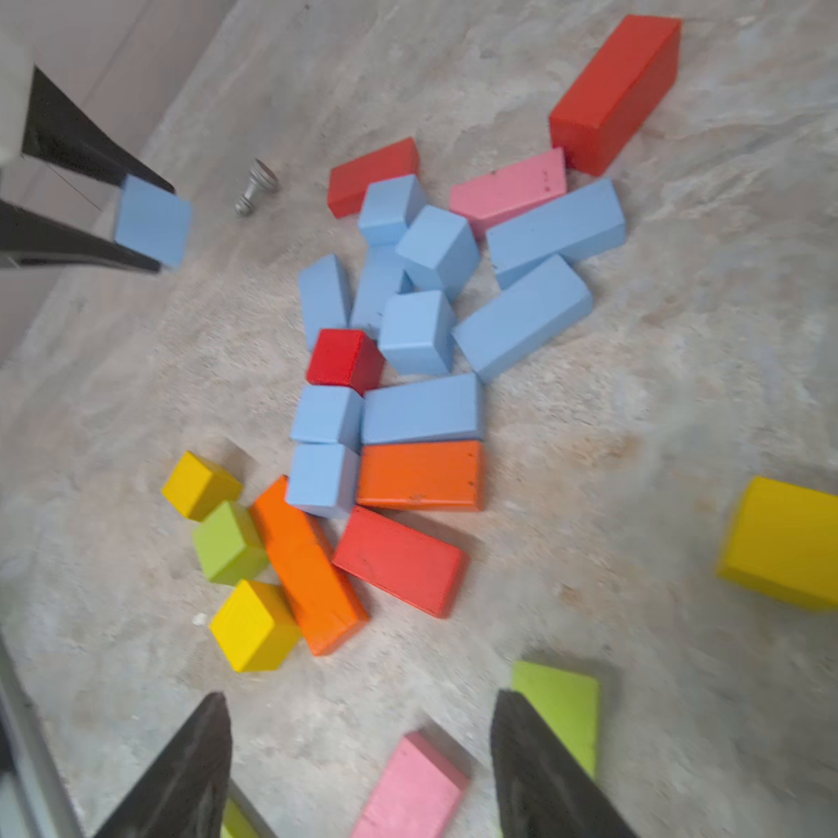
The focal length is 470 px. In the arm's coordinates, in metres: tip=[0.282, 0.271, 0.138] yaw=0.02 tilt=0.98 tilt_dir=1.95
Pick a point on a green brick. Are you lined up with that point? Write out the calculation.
Green brick: at (230, 548)
Where the gripper would land, going straight down: (503, 696)
Gap right in the picture ≈ -0.130 m
Gap up in the picture ≈ 0.064 m
Picture right, in the arm's axes = (cos(yaw), sin(yaw)) = (cos(0.02), sin(0.02)) = (1.000, 0.020)
Picture up, in the arm's axes = (-sin(yaw), cos(yaw)) = (-0.020, 1.000)
Move = gap right × picture right + gap up × picture up = -0.130 × (1.000, 0.020) + 0.064 × (-0.020, 1.000) = (-0.131, 0.061) m
Goal = tip + move = (0.282, 0.271) + (-0.131, 0.061) = (0.151, 0.332) m
Distance to move = √((-0.131)² + 0.061²) = 0.145 m
Lined up (within 0.02 m)? 0.145 ≥ 0.02, so no
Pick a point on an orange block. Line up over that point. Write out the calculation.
Orange block: at (415, 475)
Where the gripper would land, going straight down: (503, 696)
Gap right in the picture ≈ -0.028 m
Gap up in the picture ≈ 0.090 m
Picture right, in the arm's axes = (cos(yaw), sin(yaw)) = (cos(0.02), sin(0.02)) = (1.000, 0.020)
Picture up, in the arm's axes = (-sin(yaw), cos(yaw)) = (-0.020, 1.000)
Move = gap right × picture right + gap up × picture up = -0.028 × (1.000, 0.020) + 0.090 × (-0.020, 1.000) = (-0.030, 0.089) m
Goal = tip + move = (0.282, 0.271) + (-0.030, 0.089) = (0.252, 0.360) m
Distance to move = √((-0.030)² + 0.089²) = 0.094 m
Lined up already (within 0.02 m)? 0.094 ≥ 0.02, so no
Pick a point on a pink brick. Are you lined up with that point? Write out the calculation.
Pink brick: at (415, 795)
Where the gripper would land, going straight down: (503, 696)
Gap right in the picture ≈ -0.036 m
Gap up in the picture ≈ -0.033 m
Picture right, in the arm's axes = (cos(yaw), sin(yaw)) = (cos(0.02), sin(0.02)) = (1.000, 0.020)
Picture up, in the arm's axes = (-sin(yaw), cos(yaw)) = (-0.020, 1.000)
Move = gap right × picture right + gap up × picture up = -0.036 × (1.000, 0.020) + (-0.033) × (-0.020, 1.000) = (-0.035, -0.034) m
Goal = tip + move = (0.282, 0.271) + (-0.035, -0.034) = (0.247, 0.237) m
Distance to move = √((-0.035)² + (-0.034)²) = 0.049 m
Lined up (within 0.02 m)? 0.049 ≥ 0.02, so no
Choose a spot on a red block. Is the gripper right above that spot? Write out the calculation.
Red block: at (626, 79)
Where the gripper would land, going straight down: (503, 696)
Gap right in the picture ≈ 0.097 m
Gap up in the picture ≈ 0.253 m
Picture right, in the arm's axes = (cos(yaw), sin(yaw)) = (cos(0.02), sin(0.02)) = (1.000, 0.020)
Picture up, in the arm's axes = (-sin(yaw), cos(yaw)) = (-0.020, 1.000)
Move = gap right × picture right + gap up × picture up = 0.097 × (1.000, 0.020) + 0.253 × (-0.020, 1.000) = (0.092, 0.255) m
Goal = tip + move = (0.282, 0.271) + (0.092, 0.255) = (0.374, 0.526) m
Distance to move = √(0.092² + 0.255²) = 0.271 m
Lined up (within 0.02 m)? 0.271 ≥ 0.02, so no
